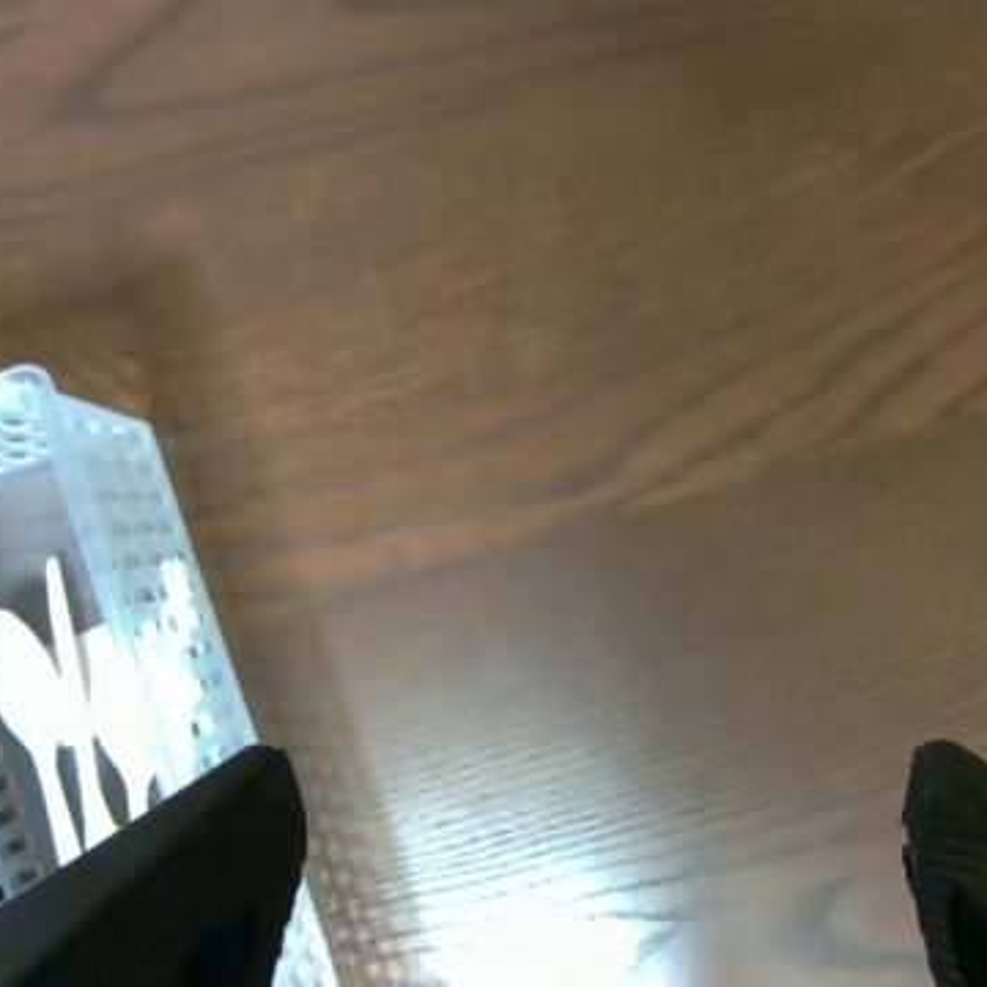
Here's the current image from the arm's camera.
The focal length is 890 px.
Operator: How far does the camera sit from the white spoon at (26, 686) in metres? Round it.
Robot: 0.38 m.
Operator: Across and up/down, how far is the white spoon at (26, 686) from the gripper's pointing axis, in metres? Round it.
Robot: 0.24 m left, then 0.16 m down.
